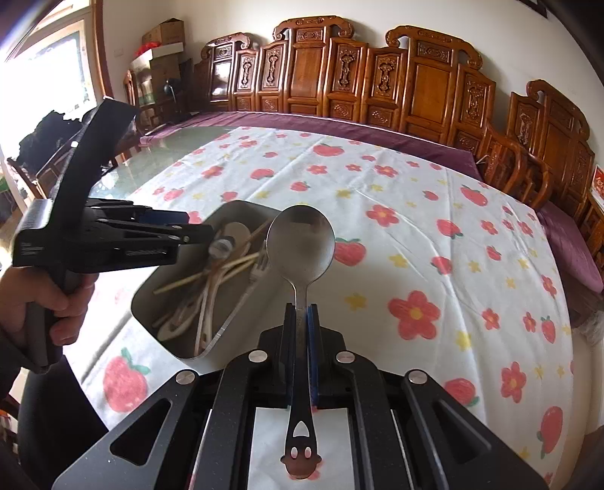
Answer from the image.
Find the depth of the spot at (331, 143).
About 58.5 cm.
If you measured straight from the spot at (331, 143) to the spot at (122, 186) with a ruler, what would you get?
About 62.0 cm.
is the spot at (262, 404) more distant from the lens than the spot at (326, 75)
No.
how much further is the spot at (259, 161) than the spot at (304, 186) from the cam
About 8.2 cm.
Between the spot at (122, 186) and the spot at (154, 328), which is at greater depth?
The spot at (122, 186).
From the spot at (262, 404), how far is the spot at (154, 328)?
About 23.5 cm.
Estimate the distance that separates the spot at (259, 161) and the spot at (304, 186).
About 16.0 cm.
